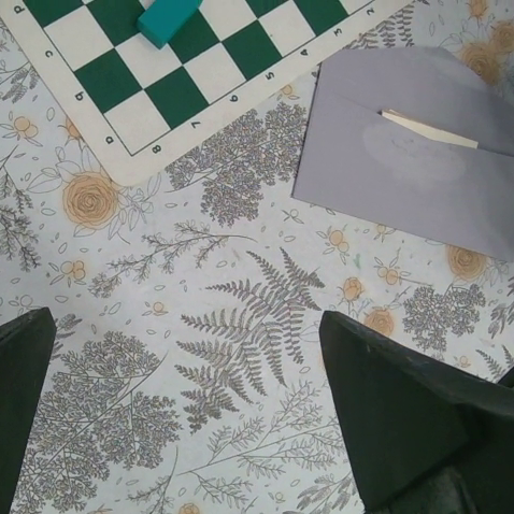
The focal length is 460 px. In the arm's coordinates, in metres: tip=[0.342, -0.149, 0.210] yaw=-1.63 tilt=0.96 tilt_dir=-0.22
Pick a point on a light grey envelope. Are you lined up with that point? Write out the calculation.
Light grey envelope: at (436, 188)
Spot straight below the gripper: (129, 305)
Gap right in the picture ≈ 0.261 m
Gap up in the picture ≈ 0.099 m
Picture right, in the arm's axes = (cos(yaw), sin(yaw)) = (cos(-1.63), sin(-1.63)) = (-0.059, -0.998)
Picture up, in the arm's axes = (-sin(yaw), cos(yaw)) = (0.998, -0.059)
Move = gap right × picture right + gap up × picture up = 0.261 × (-0.059, -0.998) + 0.099 × (0.998, -0.059) = (0.083, -0.266) m
Target = tip + move = (0.342, -0.149) + (0.083, -0.266) = (0.425, -0.415) m
Length of the move = √(0.083² + (-0.266)²) = 0.279 m
Lined up (within 0.02 m)? 0.279 ≥ 0.02, so no
